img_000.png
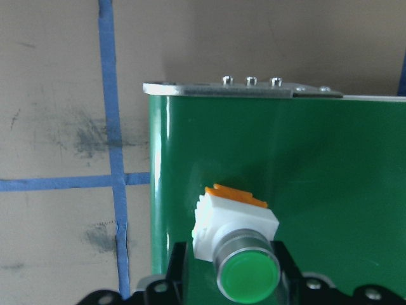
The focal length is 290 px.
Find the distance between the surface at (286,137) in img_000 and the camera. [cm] 17.5 cm
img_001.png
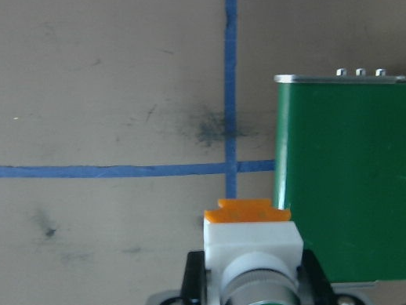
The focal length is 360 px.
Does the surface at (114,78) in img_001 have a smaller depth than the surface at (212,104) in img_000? no
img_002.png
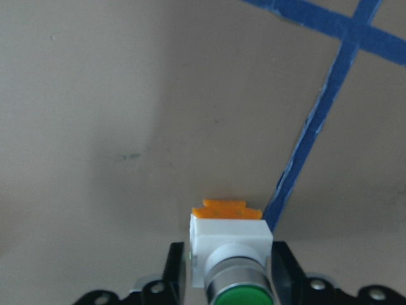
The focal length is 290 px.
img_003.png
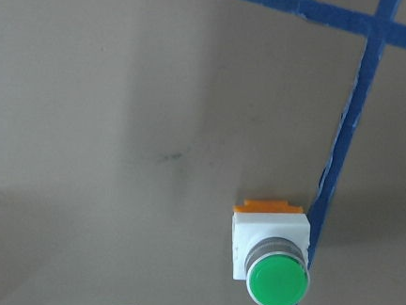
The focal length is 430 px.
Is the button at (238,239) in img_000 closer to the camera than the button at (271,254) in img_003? yes
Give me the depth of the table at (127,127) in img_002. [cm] 14.7 cm
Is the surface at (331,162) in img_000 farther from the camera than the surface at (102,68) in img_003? no
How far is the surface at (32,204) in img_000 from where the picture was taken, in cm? 23.4 cm
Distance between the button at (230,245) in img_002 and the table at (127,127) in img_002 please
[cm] 7.5 cm
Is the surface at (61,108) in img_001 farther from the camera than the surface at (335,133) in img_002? yes
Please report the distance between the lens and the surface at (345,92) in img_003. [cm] 22.1 cm
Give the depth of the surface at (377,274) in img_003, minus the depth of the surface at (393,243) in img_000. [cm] 3.5 cm
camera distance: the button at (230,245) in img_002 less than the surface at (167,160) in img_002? yes
